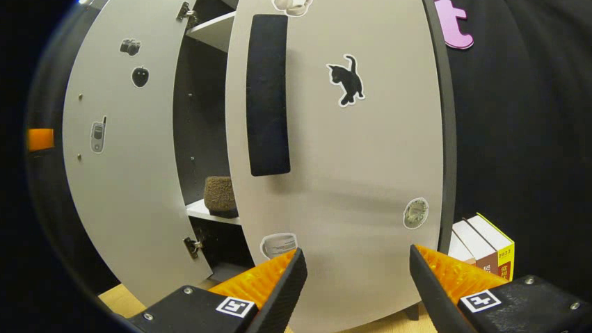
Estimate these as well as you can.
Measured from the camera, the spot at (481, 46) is 53.0cm away.
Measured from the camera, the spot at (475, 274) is 7.7cm away.
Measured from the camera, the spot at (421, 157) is 26.2cm away.
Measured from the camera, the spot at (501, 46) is 47.5cm away.
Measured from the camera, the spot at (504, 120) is 54.4cm away.
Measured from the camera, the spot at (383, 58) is 23.4cm away.
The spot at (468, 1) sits 48.9cm from the camera.
